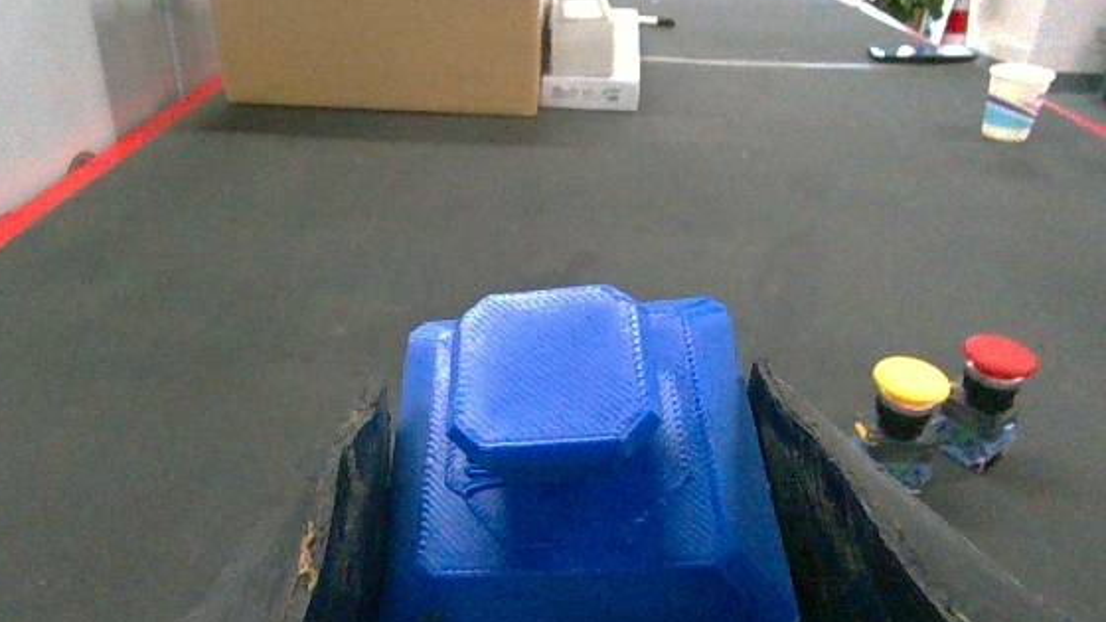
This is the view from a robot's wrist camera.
(1) As seen in the photo, which lies farther from the camera: the red-capped button at (x=992, y=397) or the white box?
Solution: The white box.
(2) What is the true length of the paper cup, not its size in pixels?
Solution: About 10.1 centimeters.
(3) I'm trying to figure out if the paper cup or the yellow-capped button at (x=909, y=413) is closer to the camera. Which?
Solution: The yellow-capped button.
(4) Not the pixel distance, the real one: how far is the red-capped button at (x=992, y=397) from the yellow-capped button at (x=909, y=413)?
Solution: About 6.9 centimeters.
